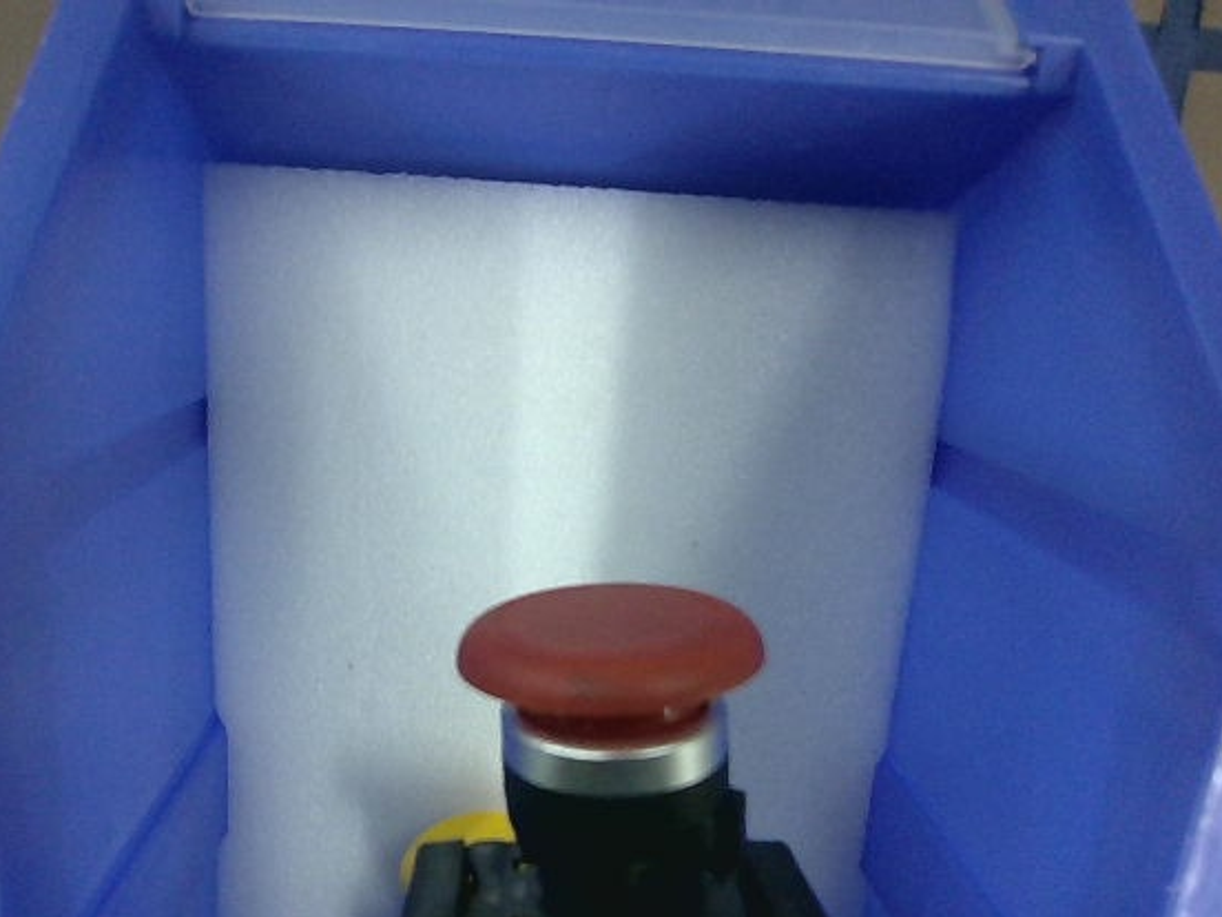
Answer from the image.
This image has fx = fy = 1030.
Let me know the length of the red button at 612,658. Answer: about 1.6 inches
